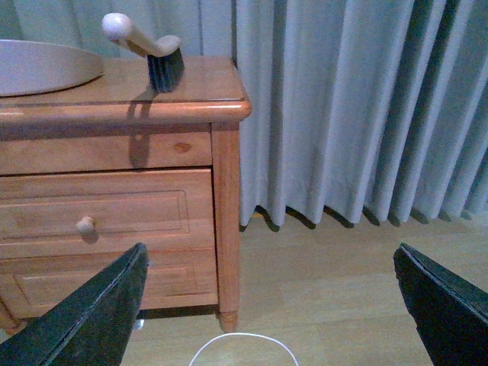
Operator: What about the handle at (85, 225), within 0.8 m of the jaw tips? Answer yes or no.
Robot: yes
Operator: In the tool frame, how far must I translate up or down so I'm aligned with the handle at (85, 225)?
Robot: down 0.190 m
